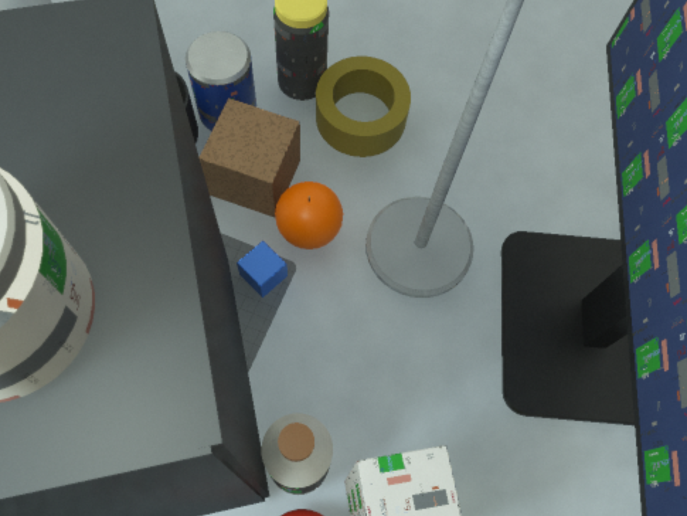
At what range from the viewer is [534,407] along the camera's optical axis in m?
0.744

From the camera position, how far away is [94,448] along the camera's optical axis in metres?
0.310

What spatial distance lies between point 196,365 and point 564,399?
0.536 m

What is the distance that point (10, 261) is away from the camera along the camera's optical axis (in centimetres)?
24.6

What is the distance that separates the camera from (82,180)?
0.361 meters

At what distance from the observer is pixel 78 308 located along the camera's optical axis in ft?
1.004

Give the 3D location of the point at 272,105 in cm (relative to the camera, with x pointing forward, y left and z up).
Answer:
(88.7, 9.1, 19.5)

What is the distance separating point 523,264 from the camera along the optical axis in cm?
80.8

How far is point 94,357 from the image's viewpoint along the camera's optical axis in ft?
1.067

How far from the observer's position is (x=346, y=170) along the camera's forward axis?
2.809ft

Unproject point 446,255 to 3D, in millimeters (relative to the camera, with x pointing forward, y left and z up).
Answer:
(799, -120, 2)

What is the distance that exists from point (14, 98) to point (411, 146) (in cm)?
56.5

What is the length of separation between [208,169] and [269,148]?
0.238ft

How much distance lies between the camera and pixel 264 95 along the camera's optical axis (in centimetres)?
89.2

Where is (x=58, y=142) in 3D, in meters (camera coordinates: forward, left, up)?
(0.369, 0.152, 0.062)
